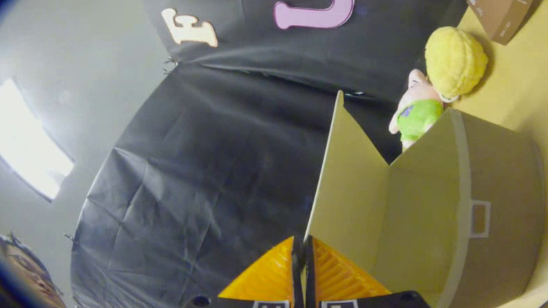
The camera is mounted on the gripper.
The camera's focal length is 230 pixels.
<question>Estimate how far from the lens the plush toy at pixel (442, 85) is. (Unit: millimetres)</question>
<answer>339 mm</answer>
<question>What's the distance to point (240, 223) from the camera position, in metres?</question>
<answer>0.774 m</answer>
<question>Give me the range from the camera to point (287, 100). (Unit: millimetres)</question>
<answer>989 mm</answer>
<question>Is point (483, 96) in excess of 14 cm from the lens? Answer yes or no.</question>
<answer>yes</answer>
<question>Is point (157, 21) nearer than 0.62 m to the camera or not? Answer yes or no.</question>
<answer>no</answer>
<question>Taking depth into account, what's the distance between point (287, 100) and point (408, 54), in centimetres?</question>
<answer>56.1 cm</answer>
